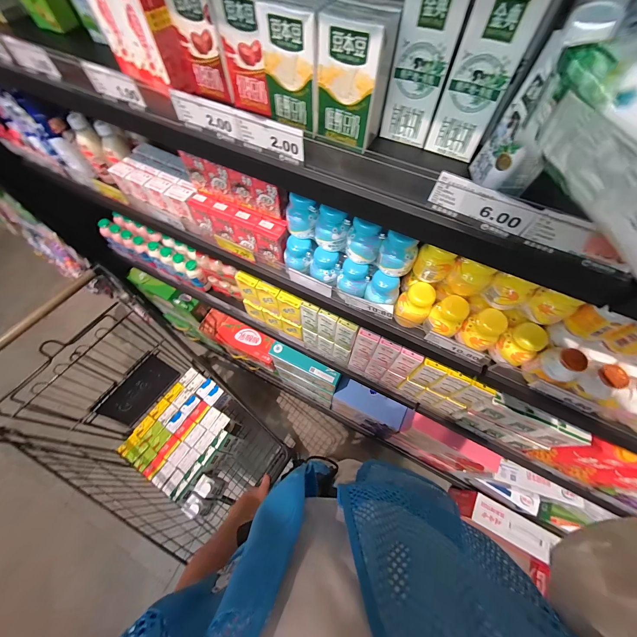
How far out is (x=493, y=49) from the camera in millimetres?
239

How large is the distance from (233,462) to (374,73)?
1051 millimetres

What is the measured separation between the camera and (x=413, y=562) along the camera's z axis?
0.248 metres

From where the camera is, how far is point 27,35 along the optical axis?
0.525 meters

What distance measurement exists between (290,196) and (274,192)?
0.040 meters

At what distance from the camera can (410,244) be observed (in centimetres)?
39.5

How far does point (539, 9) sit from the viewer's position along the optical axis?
211mm

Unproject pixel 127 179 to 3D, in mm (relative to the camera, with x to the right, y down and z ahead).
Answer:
(-388, -282, 553)

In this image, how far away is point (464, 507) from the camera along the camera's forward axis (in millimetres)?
1089

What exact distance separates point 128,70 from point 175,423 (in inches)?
35.84

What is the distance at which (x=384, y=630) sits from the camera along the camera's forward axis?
19.0cm

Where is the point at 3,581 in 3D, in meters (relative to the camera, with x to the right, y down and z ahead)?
(-1.522, 1.273, 1.316)

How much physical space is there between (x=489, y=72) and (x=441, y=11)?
2.59 inches

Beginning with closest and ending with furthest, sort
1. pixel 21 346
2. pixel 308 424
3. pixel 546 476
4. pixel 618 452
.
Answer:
pixel 618 452 → pixel 546 476 → pixel 21 346 → pixel 308 424

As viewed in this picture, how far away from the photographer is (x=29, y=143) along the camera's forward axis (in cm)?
66.1

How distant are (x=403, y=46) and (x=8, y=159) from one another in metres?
1.032

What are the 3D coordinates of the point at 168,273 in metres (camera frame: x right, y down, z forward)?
(-0.509, -0.154, 0.926)

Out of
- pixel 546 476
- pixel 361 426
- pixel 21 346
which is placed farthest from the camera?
pixel 361 426

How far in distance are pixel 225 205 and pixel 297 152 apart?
26.2 centimetres

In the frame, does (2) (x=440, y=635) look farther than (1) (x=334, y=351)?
No

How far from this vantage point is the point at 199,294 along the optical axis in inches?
35.86

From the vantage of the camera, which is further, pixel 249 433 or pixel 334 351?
pixel 249 433

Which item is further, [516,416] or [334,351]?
[334,351]
